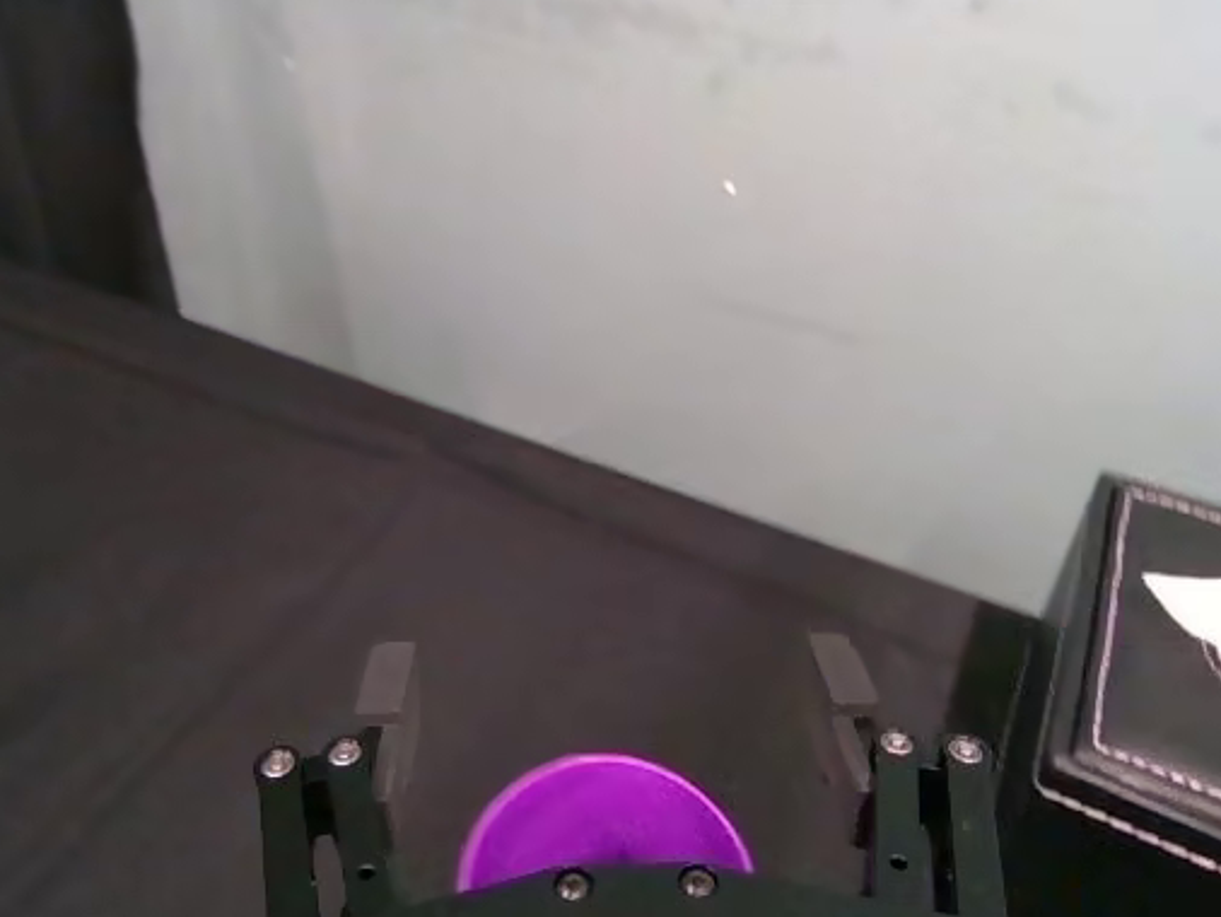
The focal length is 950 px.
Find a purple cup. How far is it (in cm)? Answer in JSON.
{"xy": [606, 824], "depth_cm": 23.4}
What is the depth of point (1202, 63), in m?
0.478
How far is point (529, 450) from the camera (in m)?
0.473
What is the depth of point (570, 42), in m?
0.656
